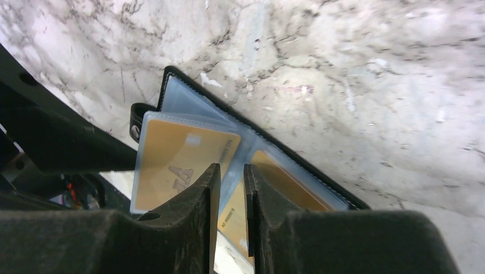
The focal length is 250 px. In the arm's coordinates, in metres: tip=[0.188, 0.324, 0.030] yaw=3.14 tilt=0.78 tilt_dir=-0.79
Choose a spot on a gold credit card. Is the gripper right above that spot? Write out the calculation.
Gold credit card: at (184, 148)
Spot straight below the gripper: (242, 163)
Offset right in the image ≈ -0.029 m
Offset up in the image ≈ 0.011 m
Image right, in the arm's axes = (cos(yaw), sin(yaw)) = (cos(3.14), sin(3.14)) = (-1.000, 0.002)
Image up, in the arm's axes = (-sin(yaw), cos(yaw)) = (-0.002, -1.000)
Move = offset right * image right + offset up * image up = -0.029 * (-1.000, 0.002) + 0.011 * (-0.002, -1.000) = (0.029, -0.011) m
Target = tip + move = (0.188, 0.324) + (0.029, -0.011) = (0.217, 0.313) m
Length of the move = sqrt(0.029^2 + (-0.011)^2) = 0.031 m
Lined up (within 0.02 m)? 0.031 >= 0.02, so no
